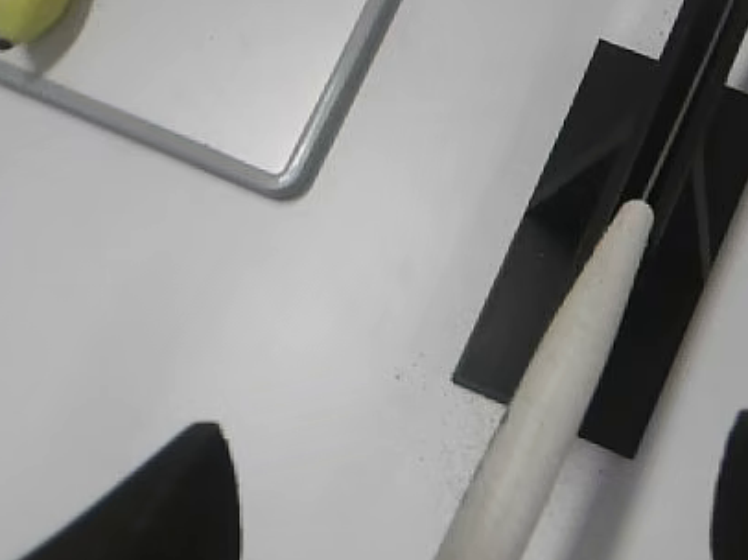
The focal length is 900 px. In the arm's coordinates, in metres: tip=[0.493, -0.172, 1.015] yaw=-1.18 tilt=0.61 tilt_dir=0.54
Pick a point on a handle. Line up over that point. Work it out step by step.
Handle: pixel (531, 450)
Spot straight below the gripper: (510, 481)
Gap right in the picture ≈ 0.005 m
Gap up in the picture ≈ 0.008 m
Picture right, in the arm's axes = (cos(yaw), sin(yaw)) = (cos(-1.18), sin(-1.18)) = (0.381, -0.925)
Picture up, in the arm's axes = (-sin(yaw), cos(yaw)) = (0.925, 0.381)
Move = gap right × picture right + gap up × picture up = 0.005 × (0.381, -0.925) + 0.008 × (0.925, 0.381) = (0.009, -0.002) m
New position = tip + move = (0.493, -0.172) + (0.009, -0.002) = (0.502, -0.174) m
Length of the move = √(0.009² + (-0.002)²) = 0.009 m
Already lined up (within 0.02 m)? 0.009 < 0.02, so yes
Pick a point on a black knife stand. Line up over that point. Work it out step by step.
Black knife stand: pixel (695, 279)
Spot straight below the gripper: (510, 481)
Gap right in the picture ≈ 0.066 m
Gap up in the picture ≈ 0.076 m
Picture right, in the arm's axes = (cos(yaw), sin(yaw)) = (cos(-1.18), sin(-1.18)) = (0.381, -0.925)
Picture up, in the arm's axes = (-sin(yaw), cos(yaw)) = (0.925, 0.381)
Move = gap right × picture right + gap up × picture up = 0.066 × (0.381, -0.925) + 0.076 × (0.925, 0.381) = (0.095, -0.032) m
New position = tip + move = (0.493, -0.172) + (0.095, -0.032) = (0.588, -0.204) m
Length of the move = √(0.095² + (-0.032)²) = 0.100 m
Already lined up (within 0.02 m)? 0.100 ≥ 0.02, so no
